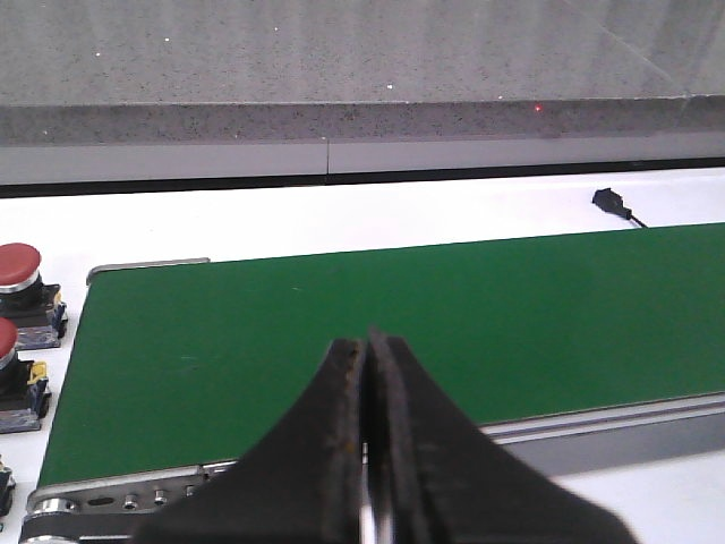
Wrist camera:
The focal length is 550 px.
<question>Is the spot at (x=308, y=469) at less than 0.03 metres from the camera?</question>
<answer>no</answer>
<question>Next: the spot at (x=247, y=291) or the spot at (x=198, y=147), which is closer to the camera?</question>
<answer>spot at (x=247, y=291)</answer>
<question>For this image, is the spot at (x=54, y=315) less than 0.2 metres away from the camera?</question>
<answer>no</answer>
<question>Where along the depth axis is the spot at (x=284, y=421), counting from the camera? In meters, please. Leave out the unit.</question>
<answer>0.081</answer>
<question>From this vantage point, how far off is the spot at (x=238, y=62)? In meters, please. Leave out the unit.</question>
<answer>0.571</answer>
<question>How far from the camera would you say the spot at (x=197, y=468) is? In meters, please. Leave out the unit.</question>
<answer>0.275</answer>
